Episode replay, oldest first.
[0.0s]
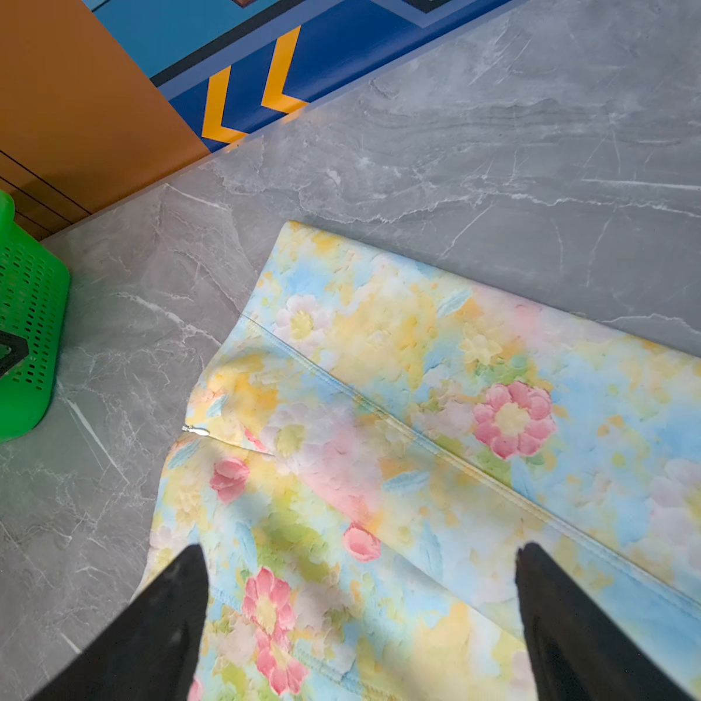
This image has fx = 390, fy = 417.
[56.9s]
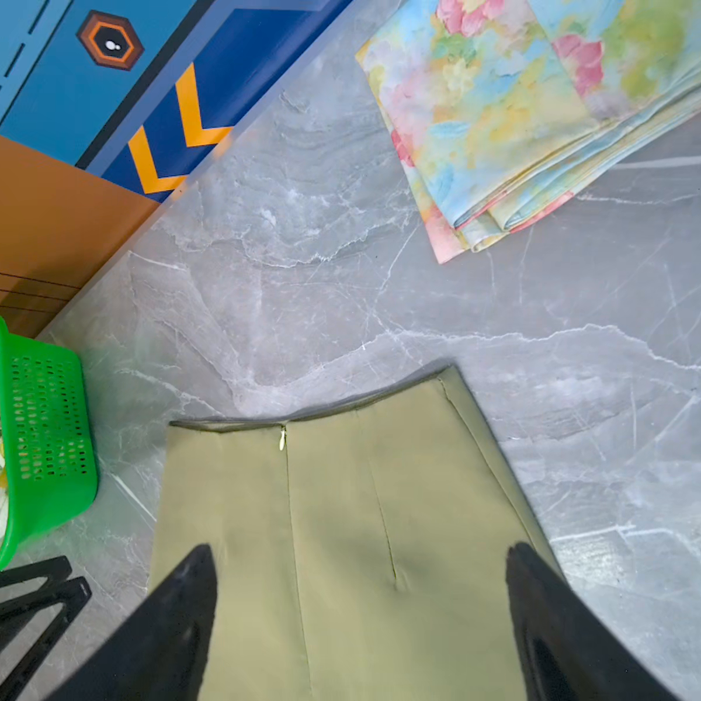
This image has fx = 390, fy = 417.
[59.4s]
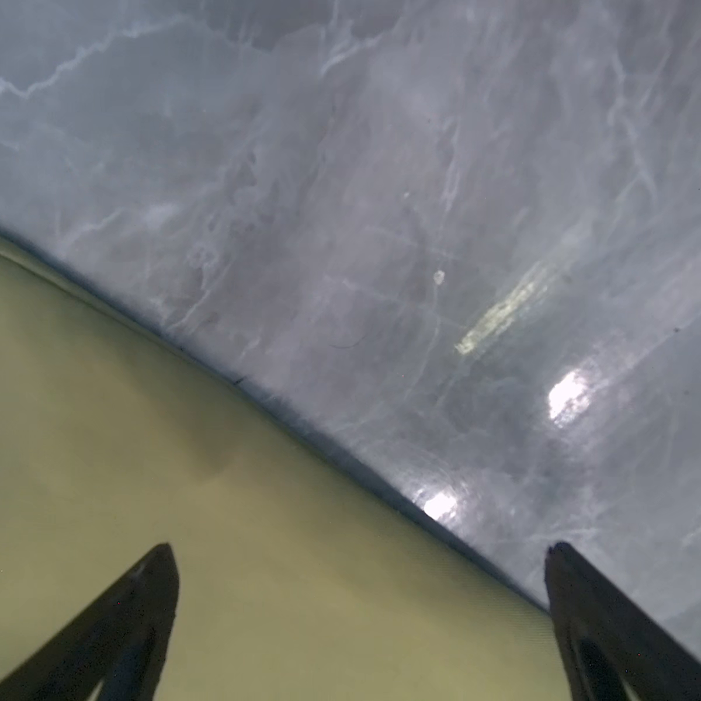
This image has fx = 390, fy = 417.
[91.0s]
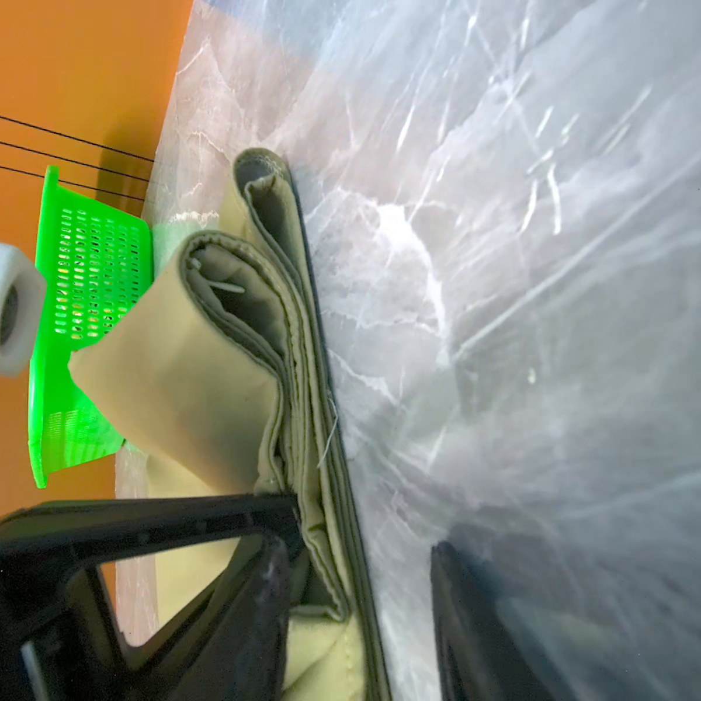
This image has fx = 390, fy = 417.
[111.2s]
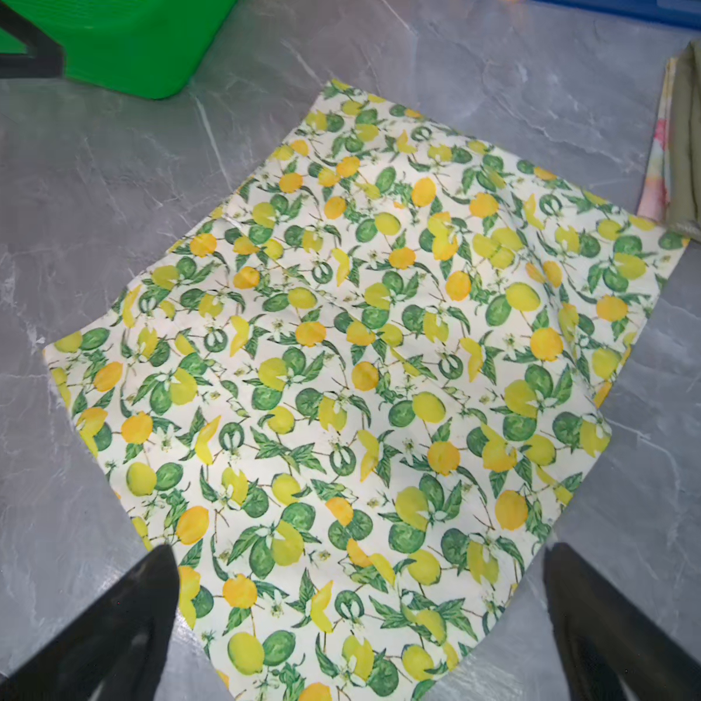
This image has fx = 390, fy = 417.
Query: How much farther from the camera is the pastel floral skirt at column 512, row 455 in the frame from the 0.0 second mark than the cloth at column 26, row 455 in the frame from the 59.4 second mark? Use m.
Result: 0.114 m
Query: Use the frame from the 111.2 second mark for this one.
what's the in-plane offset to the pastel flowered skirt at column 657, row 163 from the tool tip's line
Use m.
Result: 0.273 m to the right, 0.061 m up
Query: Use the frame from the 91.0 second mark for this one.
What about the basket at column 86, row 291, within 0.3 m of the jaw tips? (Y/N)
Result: N
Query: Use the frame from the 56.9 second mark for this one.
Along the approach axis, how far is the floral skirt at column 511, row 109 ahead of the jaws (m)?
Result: 0.217 m
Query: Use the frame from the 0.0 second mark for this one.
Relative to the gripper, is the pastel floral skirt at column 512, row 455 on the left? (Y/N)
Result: N
